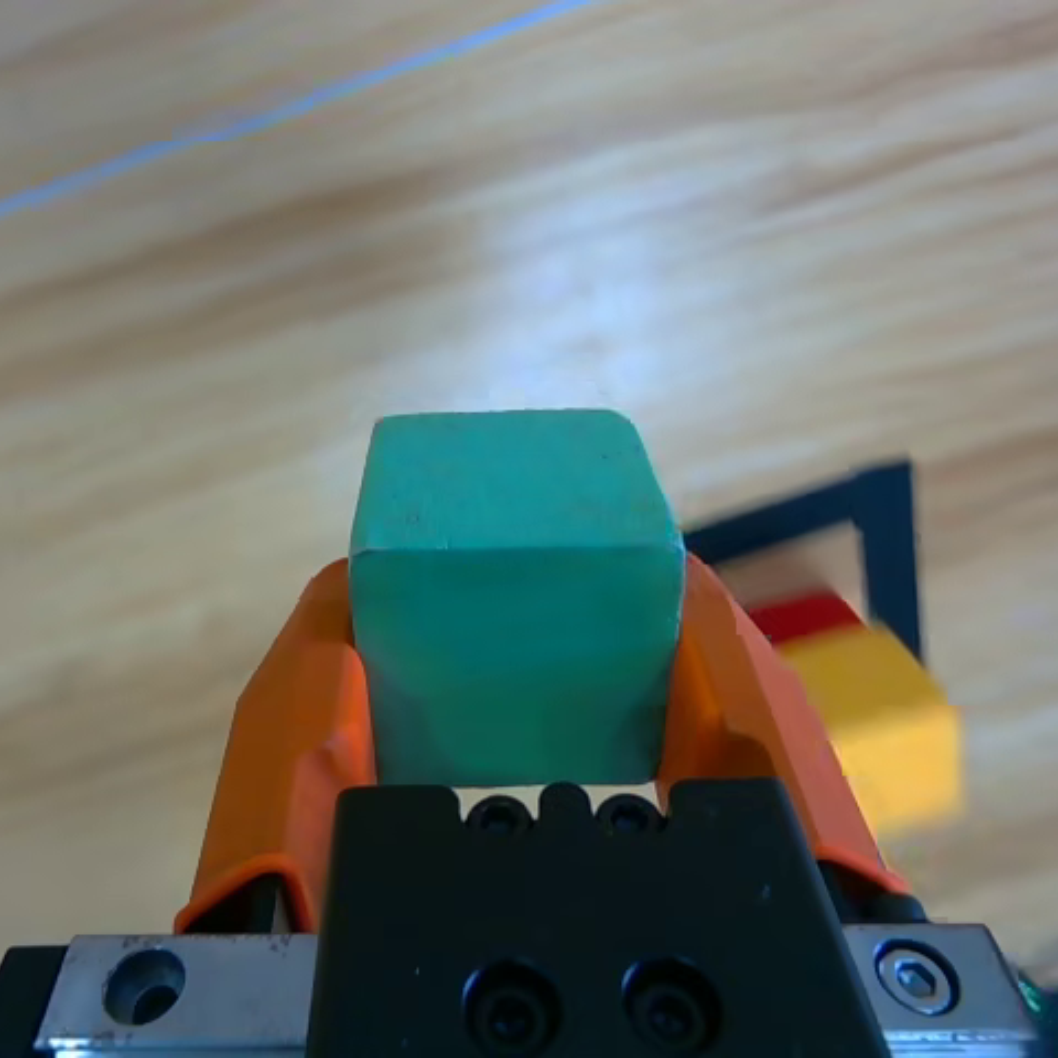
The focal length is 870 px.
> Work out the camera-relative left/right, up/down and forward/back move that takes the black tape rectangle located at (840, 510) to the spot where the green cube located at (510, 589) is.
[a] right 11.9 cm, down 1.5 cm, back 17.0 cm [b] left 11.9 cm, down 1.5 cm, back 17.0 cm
b
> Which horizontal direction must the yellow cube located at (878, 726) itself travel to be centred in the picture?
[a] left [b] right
a
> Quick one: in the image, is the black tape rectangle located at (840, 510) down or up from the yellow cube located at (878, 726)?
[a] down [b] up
b
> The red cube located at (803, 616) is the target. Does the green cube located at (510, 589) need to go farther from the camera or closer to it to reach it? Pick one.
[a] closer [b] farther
b
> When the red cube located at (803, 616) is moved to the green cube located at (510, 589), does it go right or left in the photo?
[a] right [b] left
b
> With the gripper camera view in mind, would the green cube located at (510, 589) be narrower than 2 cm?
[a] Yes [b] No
b
